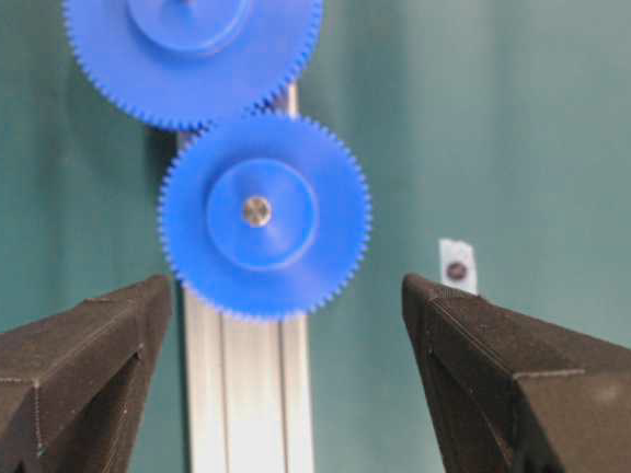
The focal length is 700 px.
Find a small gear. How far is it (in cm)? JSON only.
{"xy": [265, 202], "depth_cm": 30.4}
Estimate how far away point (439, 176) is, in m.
0.38
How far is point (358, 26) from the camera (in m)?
0.38
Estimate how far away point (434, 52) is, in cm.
38.2
